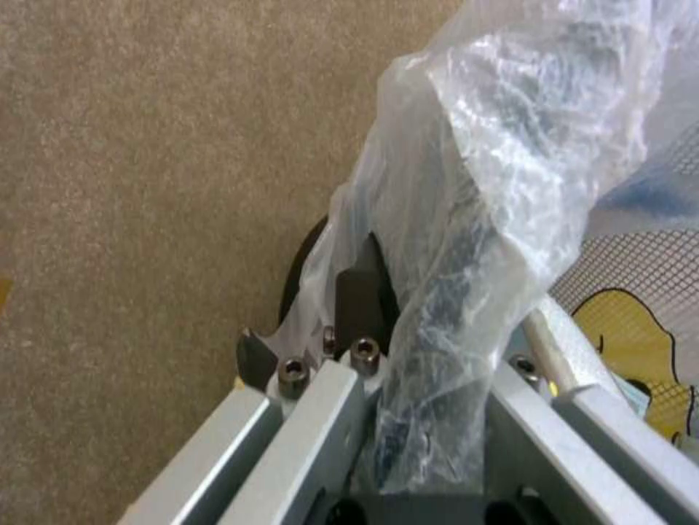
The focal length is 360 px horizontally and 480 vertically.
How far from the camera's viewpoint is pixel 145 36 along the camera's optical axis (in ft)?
1.20

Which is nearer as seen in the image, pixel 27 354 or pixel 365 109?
pixel 27 354

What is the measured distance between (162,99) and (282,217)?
0.487ft

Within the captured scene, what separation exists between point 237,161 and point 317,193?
8.9 centimetres

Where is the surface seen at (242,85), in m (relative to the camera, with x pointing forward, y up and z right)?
(0.393, 0.147, -0.115)

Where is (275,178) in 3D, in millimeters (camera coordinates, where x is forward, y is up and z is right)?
(389, 69, -78)

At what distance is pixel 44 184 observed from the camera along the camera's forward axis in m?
0.31

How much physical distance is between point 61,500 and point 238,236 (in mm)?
216

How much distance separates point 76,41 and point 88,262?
0.542 ft

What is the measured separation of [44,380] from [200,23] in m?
0.30

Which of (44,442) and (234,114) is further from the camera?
(234,114)

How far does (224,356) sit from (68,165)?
0.624 ft

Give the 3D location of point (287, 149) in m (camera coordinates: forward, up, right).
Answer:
(0.400, 0.095, -0.066)

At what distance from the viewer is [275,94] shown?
15.98 inches

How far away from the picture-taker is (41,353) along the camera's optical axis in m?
0.29

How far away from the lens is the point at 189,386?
327 millimetres

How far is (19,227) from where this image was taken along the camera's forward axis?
0.30 m

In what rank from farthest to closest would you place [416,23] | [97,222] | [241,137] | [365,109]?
[416,23], [365,109], [241,137], [97,222]

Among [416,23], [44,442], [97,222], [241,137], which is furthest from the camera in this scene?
[416,23]

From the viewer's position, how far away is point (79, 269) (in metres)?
0.31

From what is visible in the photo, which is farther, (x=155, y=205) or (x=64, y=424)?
(x=155, y=205)

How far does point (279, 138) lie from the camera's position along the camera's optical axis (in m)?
0.40

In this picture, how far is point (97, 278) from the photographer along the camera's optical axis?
314 millimetres
